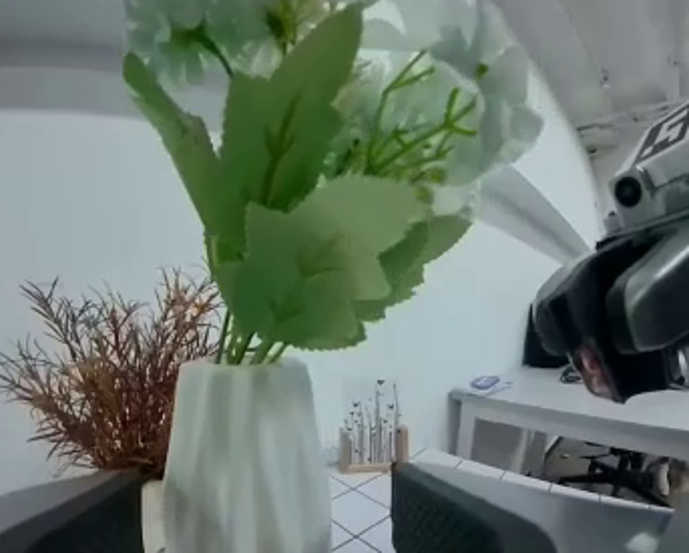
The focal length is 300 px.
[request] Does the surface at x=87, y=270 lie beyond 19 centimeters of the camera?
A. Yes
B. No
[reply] A
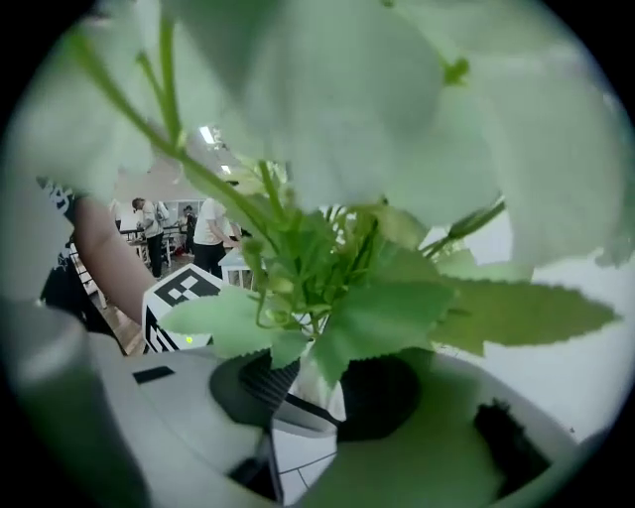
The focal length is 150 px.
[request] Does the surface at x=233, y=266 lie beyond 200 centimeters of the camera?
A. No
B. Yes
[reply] A
